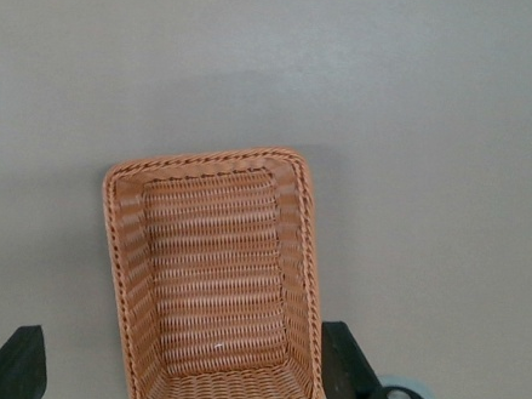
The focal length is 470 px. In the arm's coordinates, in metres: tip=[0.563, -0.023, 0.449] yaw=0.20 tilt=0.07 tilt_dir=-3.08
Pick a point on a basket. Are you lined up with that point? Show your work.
Basket: pixel (210, 232)
Going straight down, the gripper lands at: (226, 171)
Gap right in the picture ≈ -0.022 m
Gap up in the picture ≈ -0.080 m
Picture right, in the arm's axes = (cos(yaw), sin(yaw)) = (cos(0.20), sin(0.20)) = (0.980, 0.199)
Picture up, in the arm's axes = (-sin(yaw), cos(yaw)) = (-0.199, 0.980)
Move = gap right · picture right + gap up · picture up = -0.022 · (0.980, 0.199) + (-0.080) · (-0.199, 0.980) = (-0.006, -0.083) m
New position = tip + move = (0.563, -0.023) + (-0.006, -0.083) = (0.557, -0.106) m
Length of the move = √((-0.006)² + (-0.083)²) = 0.083 m
Lined up (within 0.02 m)? 0.083 ≥ 0.02, so no
